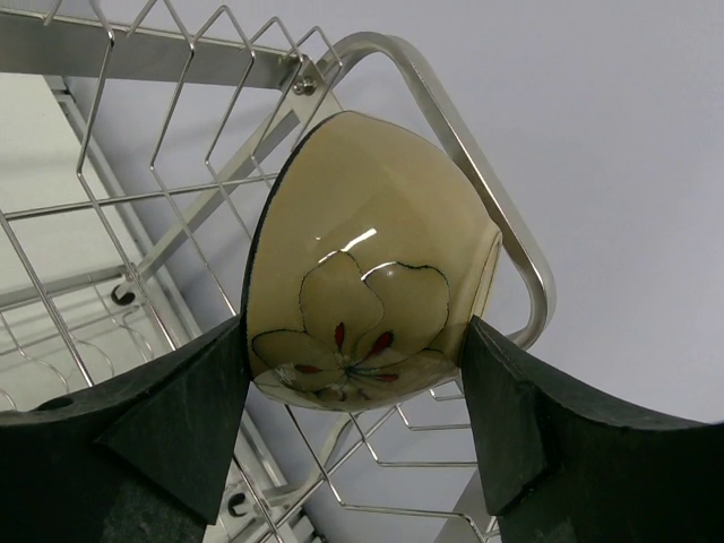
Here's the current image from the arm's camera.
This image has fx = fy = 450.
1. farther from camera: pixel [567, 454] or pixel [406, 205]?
pixel [406, 205]
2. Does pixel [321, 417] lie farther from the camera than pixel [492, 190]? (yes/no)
yes
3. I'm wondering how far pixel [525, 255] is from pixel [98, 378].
42.1 centimeters
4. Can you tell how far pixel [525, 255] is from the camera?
22.2 centimeters
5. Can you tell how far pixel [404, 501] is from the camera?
46.6 centimeters
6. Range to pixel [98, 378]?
43.4 centimeters
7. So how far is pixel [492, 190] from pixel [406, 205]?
12.0 centimeters
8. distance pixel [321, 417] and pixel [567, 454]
45.1 centimeters
